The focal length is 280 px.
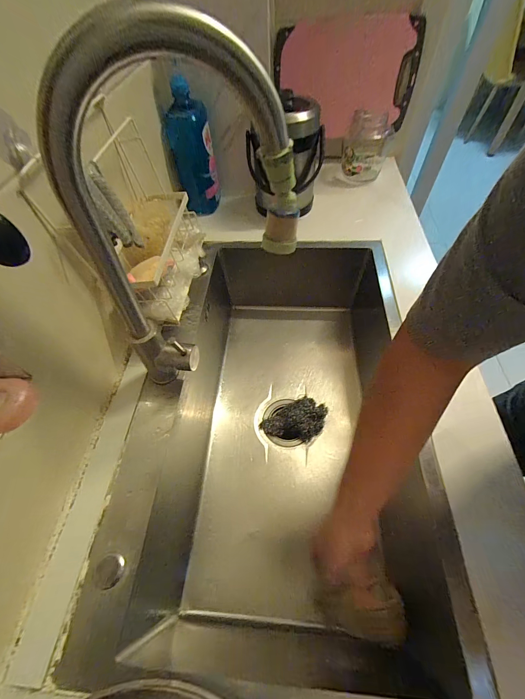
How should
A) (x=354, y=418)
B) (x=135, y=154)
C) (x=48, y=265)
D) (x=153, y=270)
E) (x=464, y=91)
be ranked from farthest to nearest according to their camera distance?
(x=464, y=91) → (x=354, y=418) → (x=135, y=154) → (x=153, y=270) → (x=48, y=265)

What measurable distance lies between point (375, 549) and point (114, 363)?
0.48m

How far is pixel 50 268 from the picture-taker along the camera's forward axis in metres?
0.36

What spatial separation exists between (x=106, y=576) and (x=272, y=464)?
326mm

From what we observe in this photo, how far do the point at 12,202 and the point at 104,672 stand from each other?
20.24 inches

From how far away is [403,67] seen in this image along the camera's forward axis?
2.440 feet

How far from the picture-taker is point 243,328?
77.3cm

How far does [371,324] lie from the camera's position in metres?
0.75

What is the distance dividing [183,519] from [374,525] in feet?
1.21

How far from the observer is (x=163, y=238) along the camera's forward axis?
495mm

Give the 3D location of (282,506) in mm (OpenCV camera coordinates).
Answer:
(39, 303, 527)

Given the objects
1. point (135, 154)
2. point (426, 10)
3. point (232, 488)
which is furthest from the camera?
point (426, 10)

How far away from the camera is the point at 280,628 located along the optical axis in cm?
41.4

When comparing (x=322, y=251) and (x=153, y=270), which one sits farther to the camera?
(x=322, y=251)

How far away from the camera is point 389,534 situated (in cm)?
36.0

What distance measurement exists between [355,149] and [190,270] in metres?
0.56

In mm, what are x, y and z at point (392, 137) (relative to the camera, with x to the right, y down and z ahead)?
(360, -583, 821)

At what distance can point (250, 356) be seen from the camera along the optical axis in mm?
716

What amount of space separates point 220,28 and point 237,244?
48.3 centimetres

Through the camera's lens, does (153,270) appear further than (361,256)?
No

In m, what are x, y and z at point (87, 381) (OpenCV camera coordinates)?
(-0.273, 0.052, 0.438)

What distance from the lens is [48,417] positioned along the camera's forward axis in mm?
391

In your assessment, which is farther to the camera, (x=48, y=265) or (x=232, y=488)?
(x=232, y=488)
